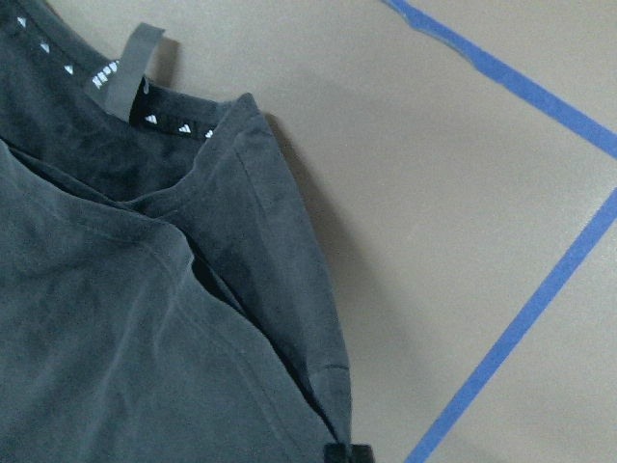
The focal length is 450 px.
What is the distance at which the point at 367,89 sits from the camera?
9.66 inches

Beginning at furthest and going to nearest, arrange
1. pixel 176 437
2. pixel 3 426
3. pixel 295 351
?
pixel 3 426, pixel 176 437, pixel 295 351

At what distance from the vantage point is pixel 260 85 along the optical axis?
9.95 inches

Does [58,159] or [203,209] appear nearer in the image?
[203,209]

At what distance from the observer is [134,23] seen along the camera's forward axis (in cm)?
25.7

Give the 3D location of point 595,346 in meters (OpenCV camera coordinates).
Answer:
(0.160, 0.065, 0.249)

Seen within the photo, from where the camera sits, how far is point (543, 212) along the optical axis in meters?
0.24

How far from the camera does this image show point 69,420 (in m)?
0.25

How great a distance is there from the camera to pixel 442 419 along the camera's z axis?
0.27 meters

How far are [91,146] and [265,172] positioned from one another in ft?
0.39

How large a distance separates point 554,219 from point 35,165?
0.30m

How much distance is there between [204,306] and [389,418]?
0.13 meters

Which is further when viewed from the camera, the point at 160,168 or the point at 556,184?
the point at 160,168

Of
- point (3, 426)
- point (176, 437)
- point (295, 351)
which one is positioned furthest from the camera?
point (3, 426)

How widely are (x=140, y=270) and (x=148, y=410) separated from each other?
7.6 centimetres

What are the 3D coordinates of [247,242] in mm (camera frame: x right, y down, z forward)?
(-32, 6, 231)

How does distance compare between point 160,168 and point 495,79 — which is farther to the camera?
point 160,168

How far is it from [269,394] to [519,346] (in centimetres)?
14.7

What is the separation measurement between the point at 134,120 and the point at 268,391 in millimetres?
172

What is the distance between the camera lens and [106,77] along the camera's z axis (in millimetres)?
258

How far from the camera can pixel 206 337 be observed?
0.750 ft

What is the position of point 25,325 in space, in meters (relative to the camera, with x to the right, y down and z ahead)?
(-0.169, 0.057, 0.265)

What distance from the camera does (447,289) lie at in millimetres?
256
